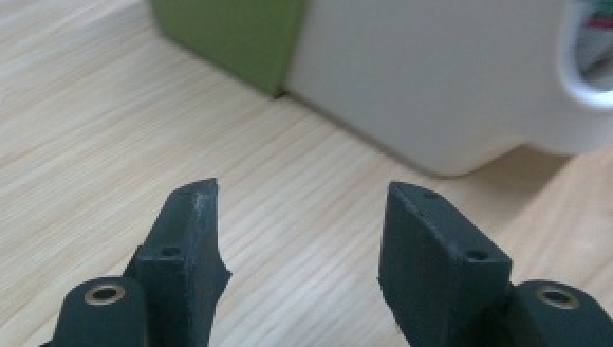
Operator: delta depth the spot at 265,56 vs the white tray wall near 425,56? Answer in a sentence.
Robot: I'd say 6.0 centimetres.
Operator: Estimate the camera's range to the green sleeve near 225,5. Answer in a sentence.
Robot: That's 22.5 centimetres.
Operator: Work out how far the spot at 362,221 is from the camera's viewpoint. Answer in a sentence.
Robot: It's roughly 18.0 centimetres from the lens.
Operator: distance from camera to the spot at 470,187? Tell me briefly.
Robot: Maybe 19.0 centimetres.
Operator: What's the camera depth reading for the spot at 396,119? Tell me briefly.
Robot: Depth: 19.1 centimetres.
Operator: Along the viewing direction, how far away is the spot at 75,316? Answer in a sentence.
Robot: The spot at 75,316 sits about 6.3 centimetres away.
Operator: What's the 3D distance the green sleeve near 225,5 to the white tray wall near 425,56? Answer in a sentence.
Robot: It's about 11.0 centimetres.
